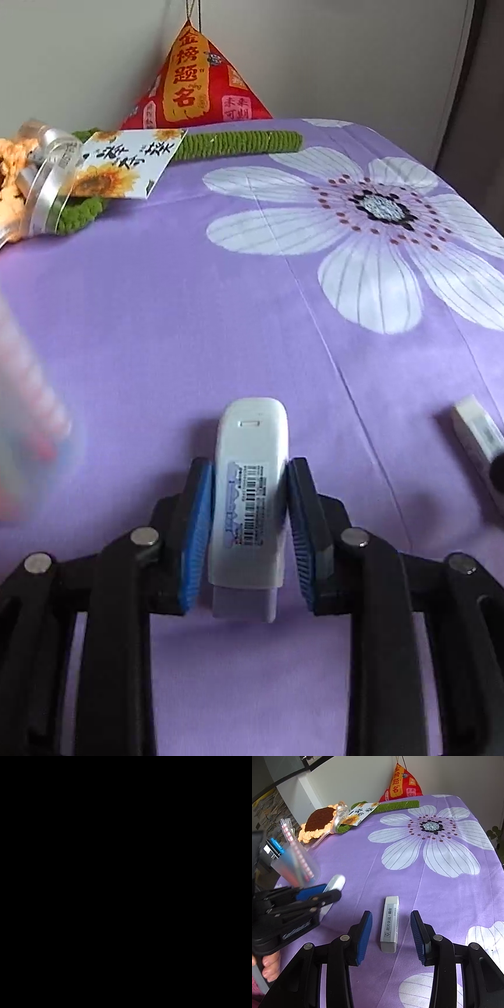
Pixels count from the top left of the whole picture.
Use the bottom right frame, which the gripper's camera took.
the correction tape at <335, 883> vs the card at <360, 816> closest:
correction tape
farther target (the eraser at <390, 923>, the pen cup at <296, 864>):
pen cup
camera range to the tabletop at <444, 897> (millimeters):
139
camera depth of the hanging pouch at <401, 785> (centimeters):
37.1
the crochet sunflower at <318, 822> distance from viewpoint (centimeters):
31.5
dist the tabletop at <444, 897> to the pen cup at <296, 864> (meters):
0.238
